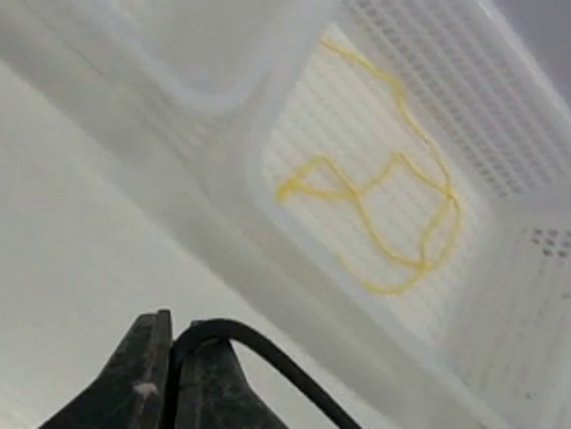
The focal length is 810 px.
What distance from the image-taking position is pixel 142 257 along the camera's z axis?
0.519 meters

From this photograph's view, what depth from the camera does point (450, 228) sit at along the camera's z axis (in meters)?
0.718

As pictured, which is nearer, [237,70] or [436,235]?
[237,70]

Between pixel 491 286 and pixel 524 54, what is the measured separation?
20.0 cm

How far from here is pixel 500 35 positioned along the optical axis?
622 millimetres

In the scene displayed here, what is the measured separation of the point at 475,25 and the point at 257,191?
26.2cm

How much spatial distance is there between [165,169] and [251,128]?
0.101m

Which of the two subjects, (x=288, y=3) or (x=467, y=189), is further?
(x=467, y=189)

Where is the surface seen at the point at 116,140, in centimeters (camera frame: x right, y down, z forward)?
(-11.0, -4.8, 51.4)

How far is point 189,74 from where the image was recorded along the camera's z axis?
48.5 cm

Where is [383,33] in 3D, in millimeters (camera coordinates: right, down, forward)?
(76, -143, 651)

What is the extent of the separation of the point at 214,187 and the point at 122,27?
166mm

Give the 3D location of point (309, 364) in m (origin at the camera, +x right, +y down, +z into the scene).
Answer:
(0.017, 0.113, 0.603)

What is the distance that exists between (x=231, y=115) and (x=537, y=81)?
0.980 feet

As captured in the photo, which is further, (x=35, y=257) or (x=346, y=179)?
(x=346, y=179)

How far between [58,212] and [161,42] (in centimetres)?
13.5

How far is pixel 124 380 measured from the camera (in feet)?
0.346

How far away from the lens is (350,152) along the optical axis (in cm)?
64.6

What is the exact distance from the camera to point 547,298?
0.678 meters

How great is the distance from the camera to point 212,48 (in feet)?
1.635

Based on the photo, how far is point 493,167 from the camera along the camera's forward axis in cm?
72.8

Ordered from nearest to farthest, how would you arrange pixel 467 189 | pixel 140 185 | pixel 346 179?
pixel 140 185 → pixel 346 179 → pixel 467 189

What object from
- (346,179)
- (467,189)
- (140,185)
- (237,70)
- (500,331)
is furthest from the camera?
(467,189)
